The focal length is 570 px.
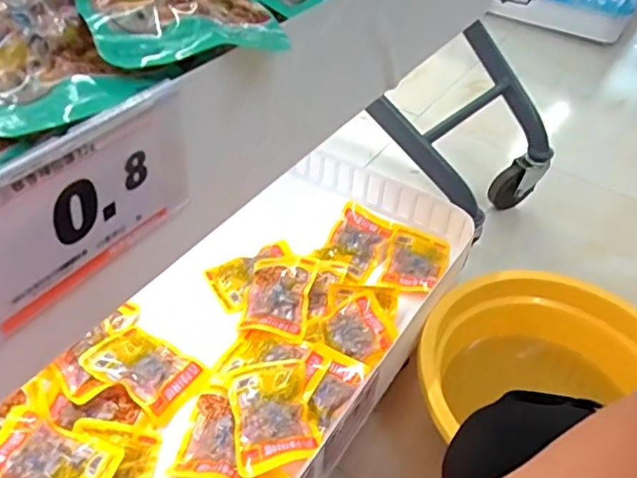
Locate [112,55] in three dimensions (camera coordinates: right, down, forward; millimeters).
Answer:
(-81, -72, 225)

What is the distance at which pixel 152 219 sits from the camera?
9.80 inches

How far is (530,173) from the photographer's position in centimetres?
95.6

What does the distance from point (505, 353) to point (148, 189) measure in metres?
0.643

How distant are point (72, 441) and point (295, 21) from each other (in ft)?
1.437

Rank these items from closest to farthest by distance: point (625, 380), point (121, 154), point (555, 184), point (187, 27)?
point (121, 154) < point (187, 27) < point (625, 380) < point (555, 184)

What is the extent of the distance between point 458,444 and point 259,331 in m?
0.315

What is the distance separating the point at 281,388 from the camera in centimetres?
59.1

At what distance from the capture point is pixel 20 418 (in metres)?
0.532

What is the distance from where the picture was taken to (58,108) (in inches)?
8.07

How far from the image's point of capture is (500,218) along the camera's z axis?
3.363 feet

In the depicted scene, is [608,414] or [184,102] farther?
[608,414]

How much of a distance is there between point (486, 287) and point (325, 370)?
0.818 feet

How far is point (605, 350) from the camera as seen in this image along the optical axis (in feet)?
2.400

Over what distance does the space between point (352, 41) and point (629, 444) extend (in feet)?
0.881

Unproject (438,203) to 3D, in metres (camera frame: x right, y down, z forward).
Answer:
(0.162, -0.048, 0.769)

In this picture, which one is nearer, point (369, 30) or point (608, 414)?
point (608, 414)

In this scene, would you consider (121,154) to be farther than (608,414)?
No

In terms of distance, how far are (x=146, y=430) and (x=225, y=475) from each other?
0.098m

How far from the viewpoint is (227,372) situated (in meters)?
0.627

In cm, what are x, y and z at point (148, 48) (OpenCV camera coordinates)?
(-6.9, -7.7, 23.2)

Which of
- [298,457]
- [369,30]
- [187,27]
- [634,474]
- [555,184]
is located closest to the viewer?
[187,27]

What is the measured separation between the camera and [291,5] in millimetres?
310
